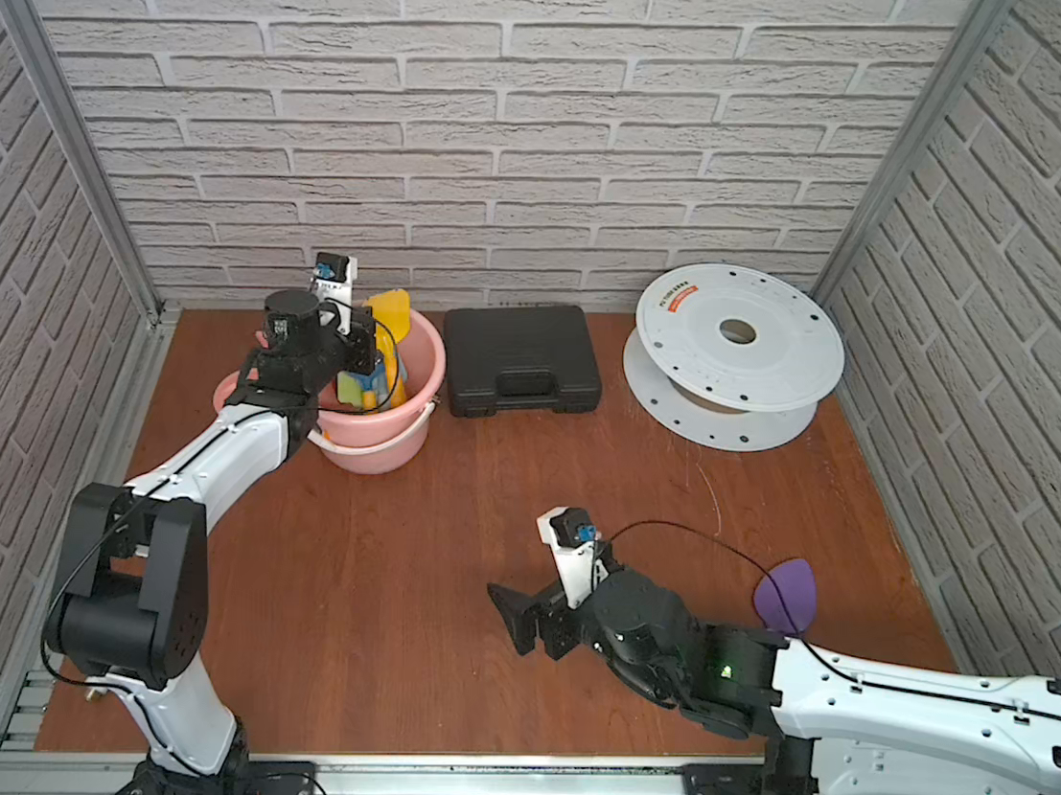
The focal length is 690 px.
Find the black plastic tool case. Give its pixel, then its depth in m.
(530, 355), 1.102 m
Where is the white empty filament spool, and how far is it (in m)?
(737, 358), 1.038 m
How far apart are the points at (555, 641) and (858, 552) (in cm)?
52.9
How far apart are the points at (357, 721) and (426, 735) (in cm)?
8.3
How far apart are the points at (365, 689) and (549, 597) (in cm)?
29.4
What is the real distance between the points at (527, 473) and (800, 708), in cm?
52.8
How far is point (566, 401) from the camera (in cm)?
106.0
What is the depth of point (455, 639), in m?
0.870
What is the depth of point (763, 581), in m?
0.904
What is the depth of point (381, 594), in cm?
91.3
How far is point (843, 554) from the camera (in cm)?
94.7
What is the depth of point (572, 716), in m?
0.817
